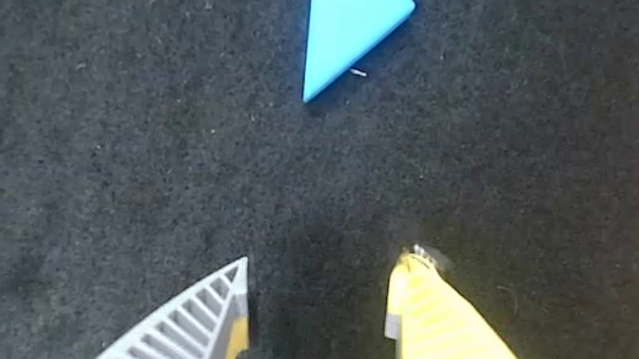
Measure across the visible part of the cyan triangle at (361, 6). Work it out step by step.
True size: about 2.5 cm
Edge pixels: (310, 2), (413, 11)
Size in pixels = sqrt((413 - 310)^2 + (11 - 2)^2) = 103 px
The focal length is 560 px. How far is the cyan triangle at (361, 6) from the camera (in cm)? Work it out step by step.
Distance = focal length * true size / size in pixels = 560 * 2.5 / 103 = 13.6 cm
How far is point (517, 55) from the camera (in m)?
0.14
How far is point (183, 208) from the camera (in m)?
0.14
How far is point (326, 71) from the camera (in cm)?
13.8
